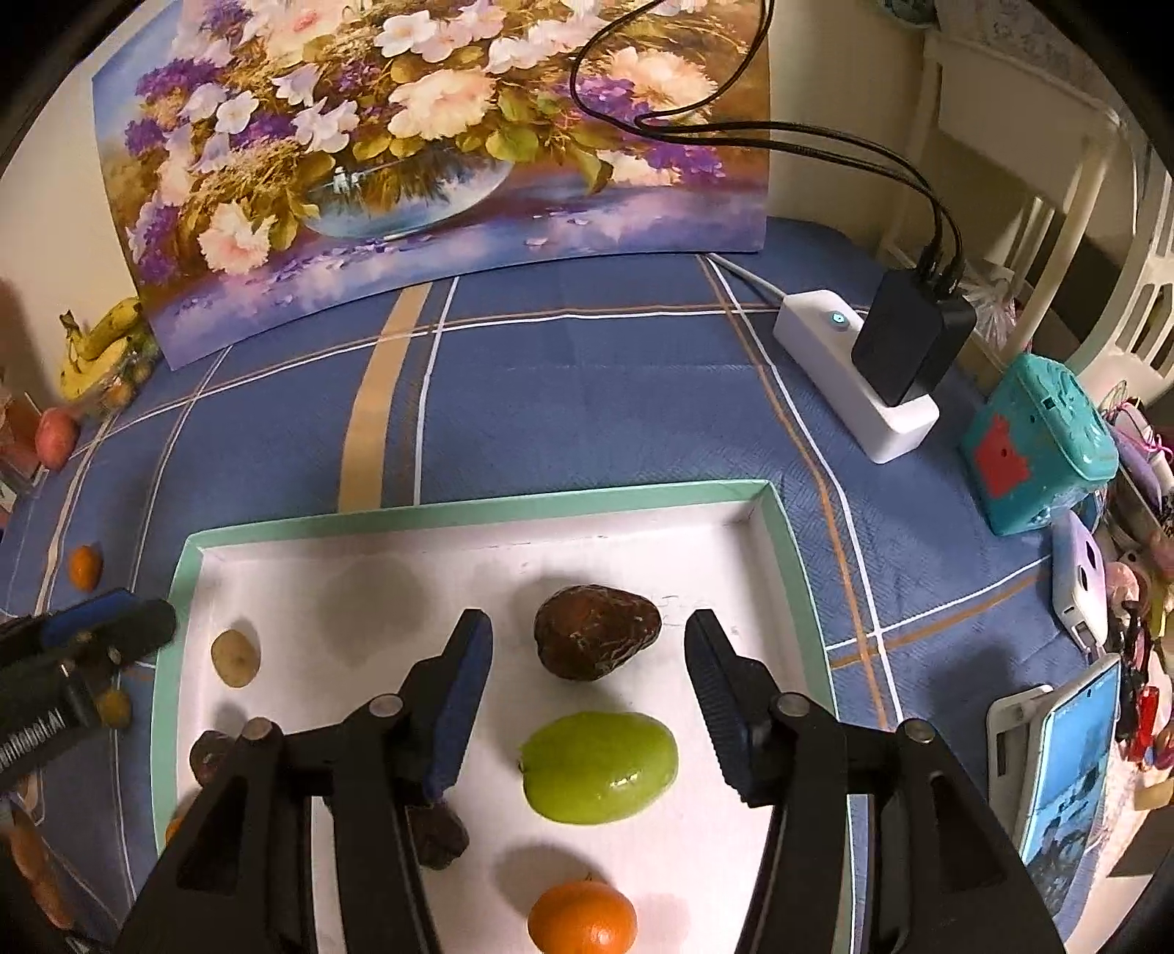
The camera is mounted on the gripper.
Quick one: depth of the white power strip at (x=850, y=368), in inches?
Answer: 8.1 inches
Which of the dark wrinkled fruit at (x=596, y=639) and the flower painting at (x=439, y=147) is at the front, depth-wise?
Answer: the dark wrinkled fruit
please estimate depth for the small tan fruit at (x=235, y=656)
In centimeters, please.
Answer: 14.8 centimeters
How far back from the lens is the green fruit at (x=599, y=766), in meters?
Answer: 0.115 meters
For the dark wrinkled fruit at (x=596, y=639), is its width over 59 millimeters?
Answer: no
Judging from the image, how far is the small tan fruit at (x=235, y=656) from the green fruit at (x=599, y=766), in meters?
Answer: 0.164 meters
